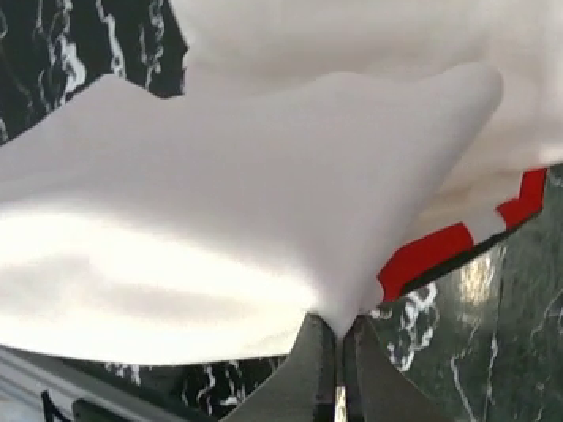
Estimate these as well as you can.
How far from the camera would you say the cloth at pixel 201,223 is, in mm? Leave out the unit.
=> 176
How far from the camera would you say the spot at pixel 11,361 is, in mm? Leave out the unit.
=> 738
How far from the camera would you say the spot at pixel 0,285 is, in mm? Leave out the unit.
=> 233
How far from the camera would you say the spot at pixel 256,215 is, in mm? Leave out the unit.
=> 173
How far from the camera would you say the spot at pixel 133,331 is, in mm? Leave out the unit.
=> 196
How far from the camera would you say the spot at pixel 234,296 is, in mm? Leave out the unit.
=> 166
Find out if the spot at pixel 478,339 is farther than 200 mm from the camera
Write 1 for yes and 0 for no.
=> 1
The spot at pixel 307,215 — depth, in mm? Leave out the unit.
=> 167
